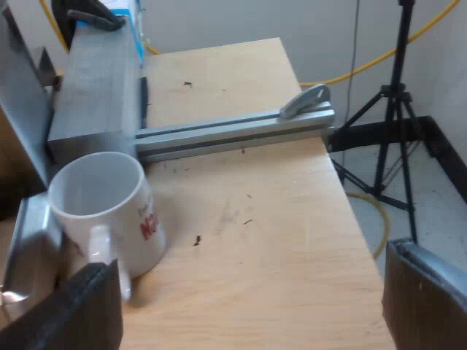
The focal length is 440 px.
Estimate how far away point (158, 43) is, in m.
1.18
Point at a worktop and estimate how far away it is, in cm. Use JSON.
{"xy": [276, 248], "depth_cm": 43.0}
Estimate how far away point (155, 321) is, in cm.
38.8
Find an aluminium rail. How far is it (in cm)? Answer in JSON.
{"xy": [233, 131], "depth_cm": 52.1}
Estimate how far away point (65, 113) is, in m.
0.48
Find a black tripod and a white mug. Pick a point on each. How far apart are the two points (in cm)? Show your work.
Black tripod: pixel (397, 109), depth ≈ 115.5 cm
White mug: pixel (134, 218), depth ≈ 37.7 cm
Difference across the image ≈ 54.0 cm
Depth difference = 115.5 - 37.7 = 77.8 cm
Straight-line distance = √(difference across the image² + depth difference²) = √(54.0² + 77.8²) = 94.7 cm
